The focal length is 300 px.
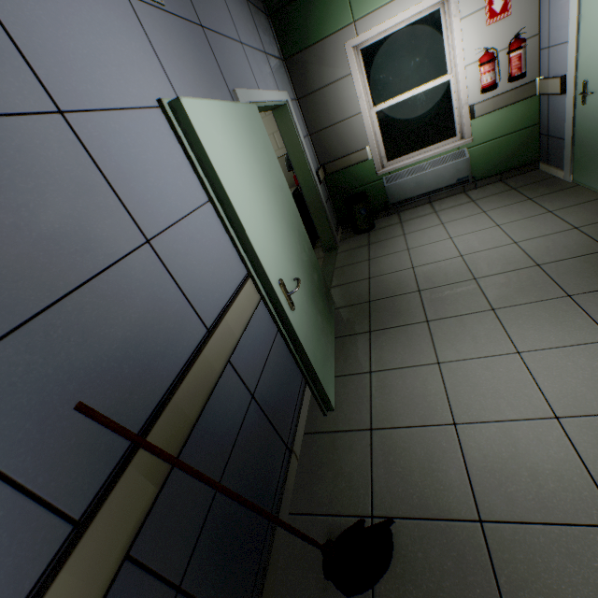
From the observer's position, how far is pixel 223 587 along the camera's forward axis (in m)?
1.20

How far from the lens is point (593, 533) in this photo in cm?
121

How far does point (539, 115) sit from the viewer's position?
401cm

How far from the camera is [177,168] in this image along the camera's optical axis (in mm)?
1511

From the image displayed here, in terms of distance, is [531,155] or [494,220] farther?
[531,155]

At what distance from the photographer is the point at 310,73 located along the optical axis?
4.21 meters

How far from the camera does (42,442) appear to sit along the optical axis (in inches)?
30.3

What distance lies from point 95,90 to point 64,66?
0.11 m

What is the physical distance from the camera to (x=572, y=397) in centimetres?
166

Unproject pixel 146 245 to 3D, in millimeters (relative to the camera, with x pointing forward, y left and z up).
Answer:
(1222, 624, 220)

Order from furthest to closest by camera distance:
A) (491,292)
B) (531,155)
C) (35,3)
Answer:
(531,155)
(491,292)
(35,3)

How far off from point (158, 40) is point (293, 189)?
3.39 meters

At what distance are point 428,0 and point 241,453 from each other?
5181 mm

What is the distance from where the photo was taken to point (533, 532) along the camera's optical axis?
1.28 meters

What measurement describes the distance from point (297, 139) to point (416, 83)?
1.93 metres

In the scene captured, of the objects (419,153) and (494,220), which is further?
(419,153)

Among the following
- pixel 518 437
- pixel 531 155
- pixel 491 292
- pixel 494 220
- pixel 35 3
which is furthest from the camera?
pixel 531 155

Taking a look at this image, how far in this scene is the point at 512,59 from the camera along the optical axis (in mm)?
3627

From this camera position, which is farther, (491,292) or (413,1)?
(413,1)

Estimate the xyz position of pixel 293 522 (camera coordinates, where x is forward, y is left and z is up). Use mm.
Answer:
(1670, 29, -1250)

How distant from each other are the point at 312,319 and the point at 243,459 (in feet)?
3.53

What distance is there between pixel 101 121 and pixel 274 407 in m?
1.66

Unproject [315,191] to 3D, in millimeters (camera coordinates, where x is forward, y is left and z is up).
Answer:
(4234, -232, 1528)
